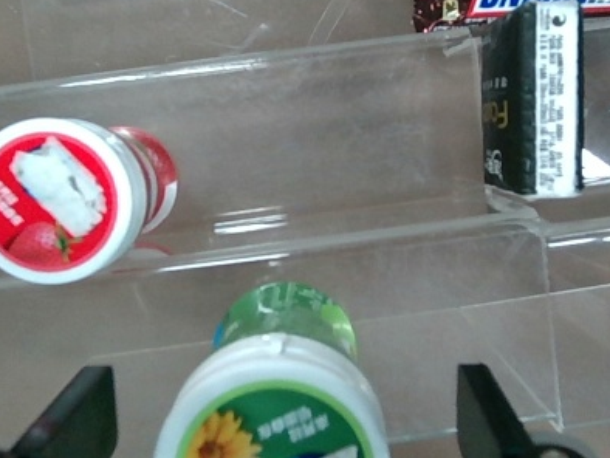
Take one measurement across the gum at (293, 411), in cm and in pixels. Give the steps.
Real size ≈ 4.8 cm
Opposite edges: (171, 411), (380, 411)
Size in pixels = 380 − 171 = 209 px
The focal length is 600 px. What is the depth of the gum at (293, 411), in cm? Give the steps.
Distance = focal length × real size ÷ size in pixels = 600 × 4.8 ÷ 209 = 13.8 cm
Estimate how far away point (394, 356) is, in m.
0.23
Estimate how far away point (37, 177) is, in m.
0.19
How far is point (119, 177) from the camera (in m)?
0.19
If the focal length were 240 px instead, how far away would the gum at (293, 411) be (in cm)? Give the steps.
Distance = focal length × real size ÷ size in pixels = 240 × 4.8 ÷ 209 = 5.5 cm
